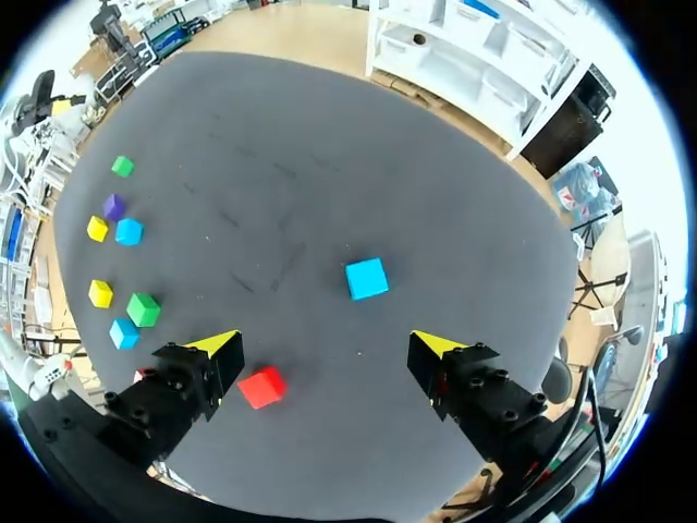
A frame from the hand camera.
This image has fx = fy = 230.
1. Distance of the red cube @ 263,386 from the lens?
17.1 centimetres
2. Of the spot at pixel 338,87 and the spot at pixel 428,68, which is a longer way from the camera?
The spot at pixel 428,68
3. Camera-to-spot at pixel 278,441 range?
18.2 centimetres
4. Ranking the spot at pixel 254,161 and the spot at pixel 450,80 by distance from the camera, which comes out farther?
The spot at pixel 450,80
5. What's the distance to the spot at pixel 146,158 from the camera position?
28.2 centimetres
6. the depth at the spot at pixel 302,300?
22.0 centimetres
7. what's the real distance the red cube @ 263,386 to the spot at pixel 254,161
25.3 centimetres
